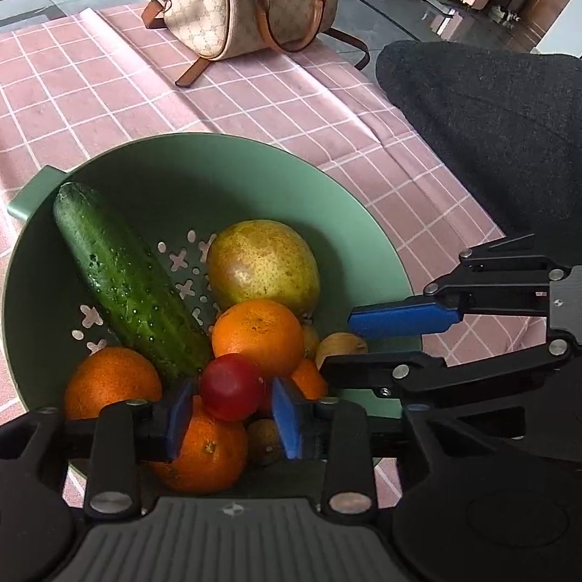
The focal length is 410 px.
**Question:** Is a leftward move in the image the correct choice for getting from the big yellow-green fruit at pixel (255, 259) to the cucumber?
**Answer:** yes

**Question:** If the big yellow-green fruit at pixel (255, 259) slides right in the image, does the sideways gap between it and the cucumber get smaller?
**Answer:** no

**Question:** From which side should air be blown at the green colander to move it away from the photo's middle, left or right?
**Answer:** right

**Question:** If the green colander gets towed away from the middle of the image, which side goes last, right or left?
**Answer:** right

